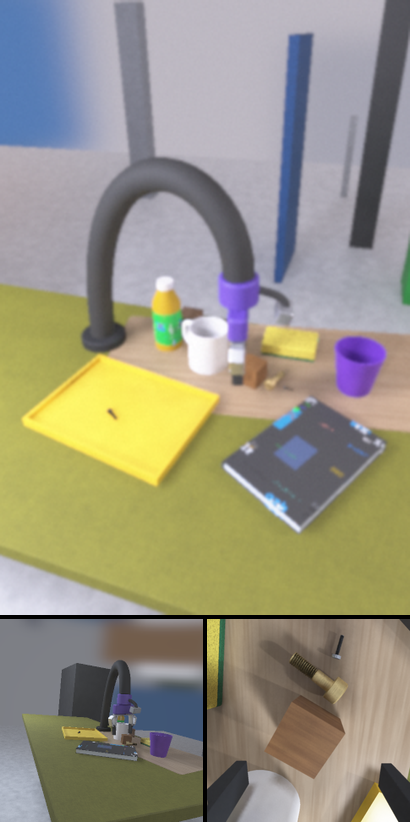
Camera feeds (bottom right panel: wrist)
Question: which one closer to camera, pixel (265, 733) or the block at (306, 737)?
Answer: the block at (306, 737)

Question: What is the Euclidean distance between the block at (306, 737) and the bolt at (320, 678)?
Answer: 4.5 centimetres

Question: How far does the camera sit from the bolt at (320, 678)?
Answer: 12.3 centimetres

